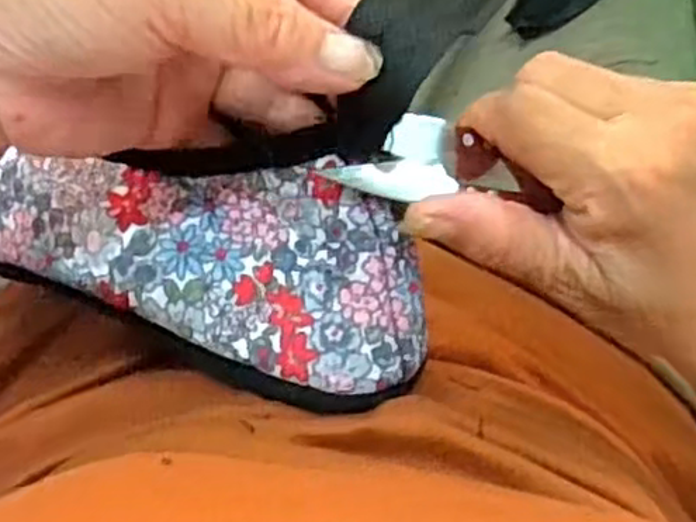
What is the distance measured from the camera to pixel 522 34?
413mm

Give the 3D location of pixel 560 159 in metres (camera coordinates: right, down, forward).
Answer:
(0.058, -0.028, 0.249)

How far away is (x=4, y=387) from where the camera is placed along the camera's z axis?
0.349 metres

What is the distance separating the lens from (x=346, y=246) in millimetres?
259

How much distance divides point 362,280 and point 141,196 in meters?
0.074

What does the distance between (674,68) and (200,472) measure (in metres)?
0.296

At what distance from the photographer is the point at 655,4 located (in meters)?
0.406

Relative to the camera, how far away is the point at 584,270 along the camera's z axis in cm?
26.1

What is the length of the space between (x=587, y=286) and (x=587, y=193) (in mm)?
30

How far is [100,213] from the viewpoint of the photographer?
280 mm

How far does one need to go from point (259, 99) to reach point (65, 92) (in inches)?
2.53

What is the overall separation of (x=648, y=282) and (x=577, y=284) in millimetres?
20

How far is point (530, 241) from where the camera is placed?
0.847ft

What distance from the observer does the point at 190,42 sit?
0.709 feet

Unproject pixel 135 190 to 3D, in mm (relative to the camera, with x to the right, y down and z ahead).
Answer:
(-64, -21, 283)

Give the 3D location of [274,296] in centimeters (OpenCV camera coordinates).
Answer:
(-2.0, 1.0, 26.1)

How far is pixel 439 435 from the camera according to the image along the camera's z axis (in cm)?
25.1
